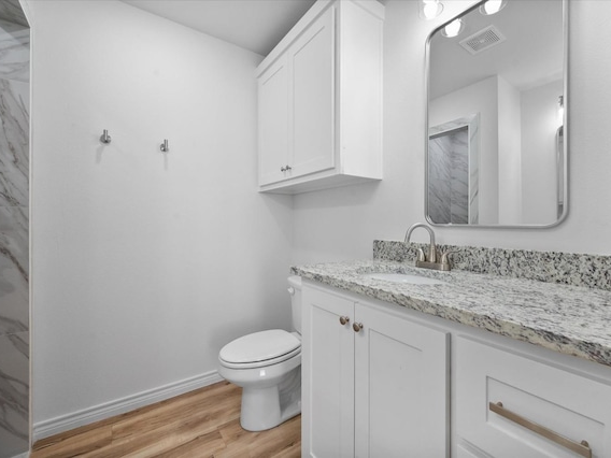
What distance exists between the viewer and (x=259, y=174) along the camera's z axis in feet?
7.08

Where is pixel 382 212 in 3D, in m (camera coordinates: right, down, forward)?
(0.44, -0.10, 1.59)

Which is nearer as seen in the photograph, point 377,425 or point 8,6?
point 377,425

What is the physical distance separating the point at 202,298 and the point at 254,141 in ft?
4.02

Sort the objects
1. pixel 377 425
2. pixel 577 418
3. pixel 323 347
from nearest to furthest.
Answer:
pixel 577 418 → pixel 377 425 → pixel 323 347

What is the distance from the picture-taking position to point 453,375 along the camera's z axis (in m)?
0.68

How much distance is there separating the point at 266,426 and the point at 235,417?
232 mm

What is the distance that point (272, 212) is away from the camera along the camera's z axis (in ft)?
7.47

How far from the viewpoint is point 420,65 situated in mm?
1381

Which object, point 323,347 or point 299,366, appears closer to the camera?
point 323,347

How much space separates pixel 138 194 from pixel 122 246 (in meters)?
0.33

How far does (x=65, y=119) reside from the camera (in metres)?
1.56

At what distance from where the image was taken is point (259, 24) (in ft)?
6.19

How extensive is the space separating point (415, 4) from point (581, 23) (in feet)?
2.48

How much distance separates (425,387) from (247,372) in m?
1.00

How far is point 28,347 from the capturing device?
4.54ft

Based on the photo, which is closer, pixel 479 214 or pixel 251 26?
pixel 479 214

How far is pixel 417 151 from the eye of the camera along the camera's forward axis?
1.40 meters

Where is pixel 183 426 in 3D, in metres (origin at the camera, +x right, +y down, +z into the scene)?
(-0.68, 1.10, 1.59)

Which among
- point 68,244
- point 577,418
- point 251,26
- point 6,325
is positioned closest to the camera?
point 577,418

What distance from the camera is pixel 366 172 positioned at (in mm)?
1517

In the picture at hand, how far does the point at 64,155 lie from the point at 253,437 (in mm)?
1819

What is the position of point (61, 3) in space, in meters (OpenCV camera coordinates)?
(-1.31, -1.21, 1.54)
